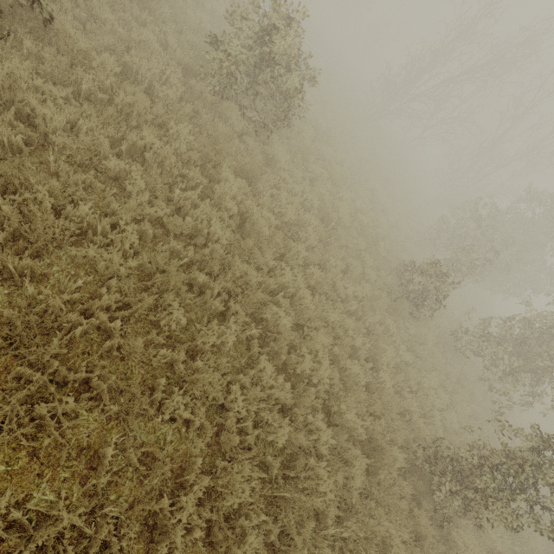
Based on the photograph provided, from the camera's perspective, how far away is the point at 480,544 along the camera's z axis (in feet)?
20.8

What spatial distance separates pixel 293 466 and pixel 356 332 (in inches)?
143

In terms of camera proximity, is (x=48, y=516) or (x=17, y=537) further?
(x=48, y=516)

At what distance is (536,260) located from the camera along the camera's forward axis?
18891mm

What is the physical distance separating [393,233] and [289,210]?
800cm

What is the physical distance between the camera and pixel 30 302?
326cm

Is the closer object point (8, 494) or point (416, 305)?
point (8, 494)

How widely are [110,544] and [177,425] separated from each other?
1221 mm

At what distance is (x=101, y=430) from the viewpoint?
3.18 meters

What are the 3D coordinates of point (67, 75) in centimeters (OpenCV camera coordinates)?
(-362, -347, 478)

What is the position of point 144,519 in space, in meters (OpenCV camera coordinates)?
(-1.47, 2.71, 3.09)

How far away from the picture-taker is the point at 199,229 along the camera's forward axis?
5.30 m

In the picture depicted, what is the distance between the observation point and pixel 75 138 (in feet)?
13.6

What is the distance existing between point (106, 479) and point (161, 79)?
7765mm

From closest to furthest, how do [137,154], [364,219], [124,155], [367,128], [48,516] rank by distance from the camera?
[48,516] → [124,155] → [137,154] → [364,219] → [367,128]

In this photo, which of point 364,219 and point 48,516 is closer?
point 48,516

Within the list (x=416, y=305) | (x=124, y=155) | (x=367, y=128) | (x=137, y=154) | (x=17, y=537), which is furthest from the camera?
(x=367, y=128)

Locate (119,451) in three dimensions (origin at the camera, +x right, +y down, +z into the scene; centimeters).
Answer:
(-182, 202, 321)

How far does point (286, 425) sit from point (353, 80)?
34.5 m

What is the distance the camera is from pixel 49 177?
13.0 ft

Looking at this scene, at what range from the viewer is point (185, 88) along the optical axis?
7.06 meters

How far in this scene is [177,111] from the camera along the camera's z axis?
6125 mm
